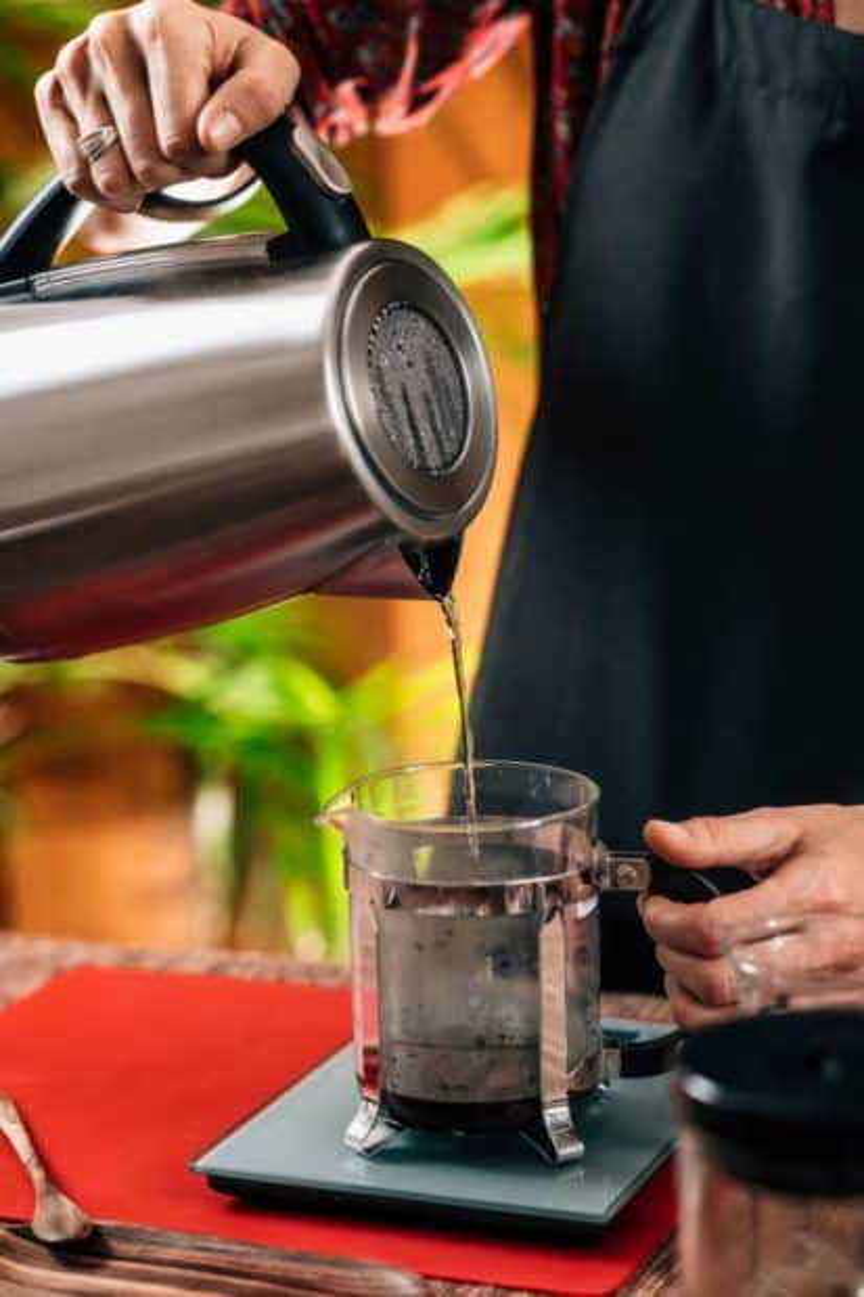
- What is the distance between the camera and the french press handle at [687, 896]? Tell me briefly.
- The camera sees the french press handle at [687, 896] at a depth of 128cm.
- Figure out the length of the digital kitchen scale. Tell me briefly.
- The longest side of the digital kitchen scale is approximately 19cm.
- How long do you think the perforated metal lid insert is? Tell me briefly.
- The real-world length of the perforated metal lid insert comes to approximately 7cm.
